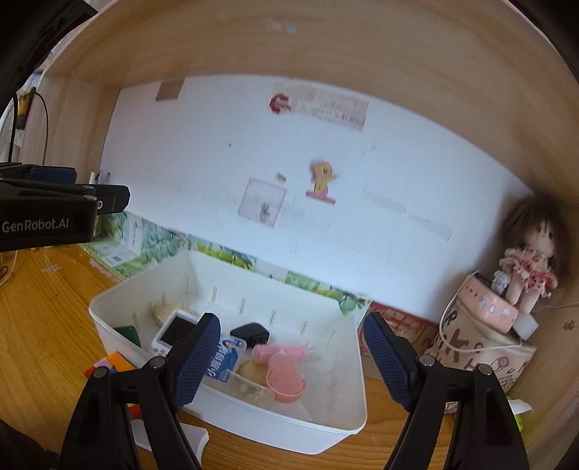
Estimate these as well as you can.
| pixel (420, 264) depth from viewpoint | 34.1 cm |
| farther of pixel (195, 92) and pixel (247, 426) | Pixel (195, 92) |
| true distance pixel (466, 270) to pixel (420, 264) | 10.4 cm |
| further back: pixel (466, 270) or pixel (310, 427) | Pixel (466, 270) |
